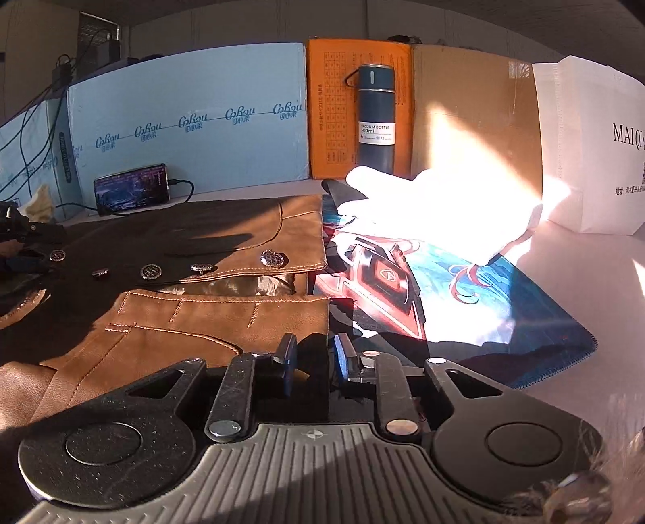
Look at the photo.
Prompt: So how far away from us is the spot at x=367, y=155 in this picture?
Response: 48.3cm

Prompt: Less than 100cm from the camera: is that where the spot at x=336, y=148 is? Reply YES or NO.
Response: YES

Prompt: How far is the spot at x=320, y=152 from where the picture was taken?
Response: 53.0cm

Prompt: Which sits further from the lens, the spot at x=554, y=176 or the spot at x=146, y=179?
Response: the spot at x=146, y=179

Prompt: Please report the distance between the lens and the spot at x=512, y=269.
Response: 24.4cm

